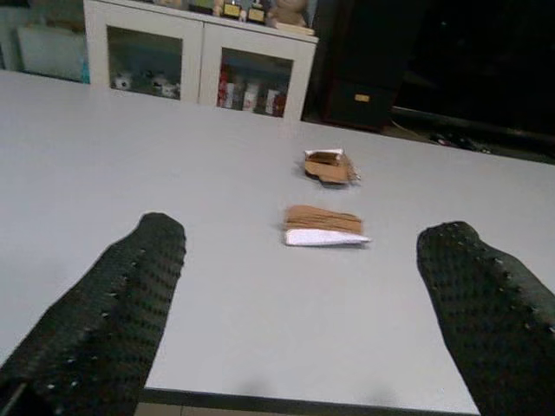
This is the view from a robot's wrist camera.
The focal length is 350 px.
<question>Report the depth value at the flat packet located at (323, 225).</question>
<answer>about 37.9 cm</answer>
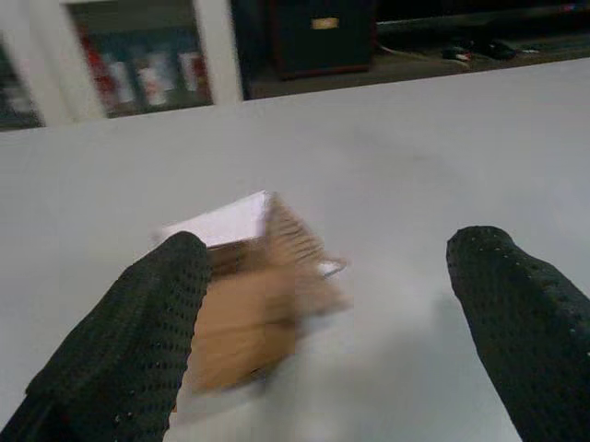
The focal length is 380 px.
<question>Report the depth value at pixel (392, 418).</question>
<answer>about 13.6 cm</answer>
